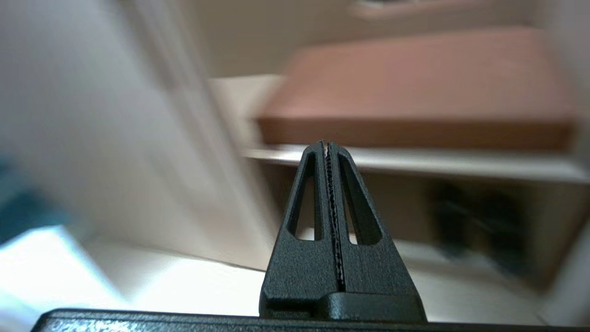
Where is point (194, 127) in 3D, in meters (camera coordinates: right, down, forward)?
(-0.218, -0.085, 0.638)

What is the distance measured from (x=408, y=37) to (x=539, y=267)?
696 millimetres

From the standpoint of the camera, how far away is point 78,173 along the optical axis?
0.97 metres

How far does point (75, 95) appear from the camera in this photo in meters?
0.69

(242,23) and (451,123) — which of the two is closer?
(451,123)

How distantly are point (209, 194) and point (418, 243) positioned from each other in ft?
2.02

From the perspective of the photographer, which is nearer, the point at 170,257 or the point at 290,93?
the point at 290,93

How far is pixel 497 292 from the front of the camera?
0.78 m

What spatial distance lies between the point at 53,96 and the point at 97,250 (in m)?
0.84

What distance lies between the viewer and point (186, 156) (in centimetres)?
71.2

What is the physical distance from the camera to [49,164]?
1000mm

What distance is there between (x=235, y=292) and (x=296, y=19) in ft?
3.05

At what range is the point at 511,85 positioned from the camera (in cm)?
58.7

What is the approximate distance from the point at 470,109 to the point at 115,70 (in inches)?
27.72

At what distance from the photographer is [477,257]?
0.79 meters

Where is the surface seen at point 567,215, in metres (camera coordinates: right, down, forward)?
(0.519, 0.091, 0.564)

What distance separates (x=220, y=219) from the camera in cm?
86.2

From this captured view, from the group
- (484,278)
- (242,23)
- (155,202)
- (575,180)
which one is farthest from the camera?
(242,23)

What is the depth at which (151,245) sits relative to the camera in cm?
118.8

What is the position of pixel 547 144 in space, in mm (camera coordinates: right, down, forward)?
(464, -43, 543)

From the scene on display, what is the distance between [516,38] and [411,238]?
1.932ft

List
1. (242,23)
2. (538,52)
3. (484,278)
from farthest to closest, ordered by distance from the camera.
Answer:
(242,23) > (484,278) > (538,52)

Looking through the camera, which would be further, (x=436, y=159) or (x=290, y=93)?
(x=290, y=93)
